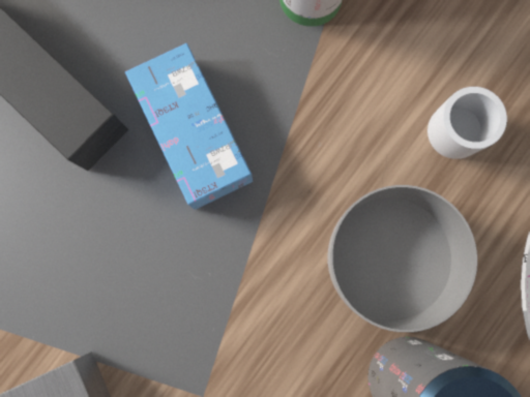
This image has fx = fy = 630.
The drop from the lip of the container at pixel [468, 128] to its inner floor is 3 centimeters.
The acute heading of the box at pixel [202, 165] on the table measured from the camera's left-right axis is 64 deg.
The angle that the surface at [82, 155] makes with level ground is 90 deg.
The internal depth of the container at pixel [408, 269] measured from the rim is 4 centimeters.
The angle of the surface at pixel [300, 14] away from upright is 0 deg.
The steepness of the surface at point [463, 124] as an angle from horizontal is 0 deg.
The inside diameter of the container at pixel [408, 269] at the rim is 9 centimeters.
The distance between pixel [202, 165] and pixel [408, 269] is 15 centimeters.
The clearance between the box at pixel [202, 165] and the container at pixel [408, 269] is 6 centimeters.
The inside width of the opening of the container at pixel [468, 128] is 3 centimeters.
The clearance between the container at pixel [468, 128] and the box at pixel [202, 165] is 12 centimeters.
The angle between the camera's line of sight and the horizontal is 84 deg.
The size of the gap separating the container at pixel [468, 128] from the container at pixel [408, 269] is 4 centimeters.
